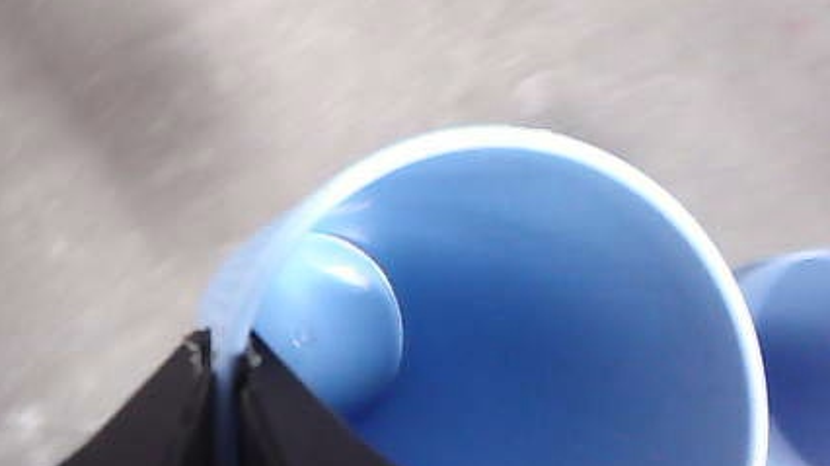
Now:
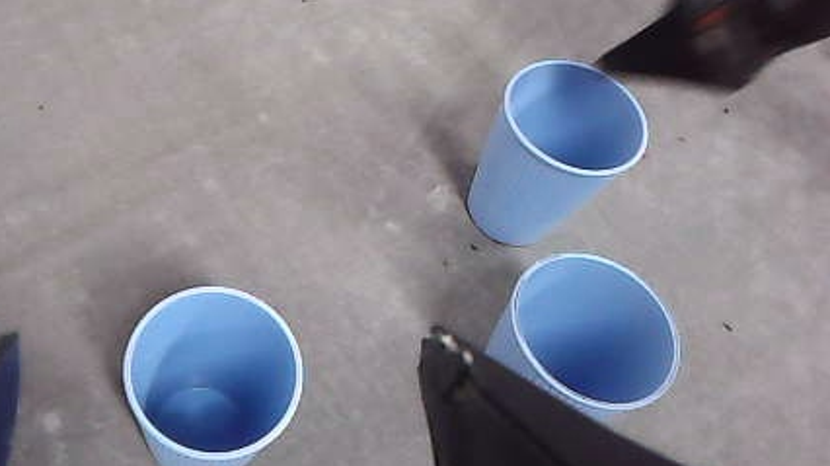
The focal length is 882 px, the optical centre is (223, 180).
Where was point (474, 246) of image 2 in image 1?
hidden
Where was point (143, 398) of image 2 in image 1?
hidden
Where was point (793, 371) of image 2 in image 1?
out of view
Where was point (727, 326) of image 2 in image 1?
out of view
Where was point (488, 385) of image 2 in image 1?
on the gripper
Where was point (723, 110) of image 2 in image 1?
out of view
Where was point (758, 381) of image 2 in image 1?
out of view
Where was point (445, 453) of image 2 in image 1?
on the gripper
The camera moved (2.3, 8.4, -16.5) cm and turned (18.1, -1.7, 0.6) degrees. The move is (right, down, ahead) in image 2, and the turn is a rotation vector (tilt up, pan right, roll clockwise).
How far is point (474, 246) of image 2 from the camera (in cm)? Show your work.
In image 1: hidden, so can't triangulate
Depth by eye ≈ 58.8 cm
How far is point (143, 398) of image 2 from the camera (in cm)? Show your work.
In image 1: hidden, so can't triangulate
Depth by eye ≈ 46.0 cm
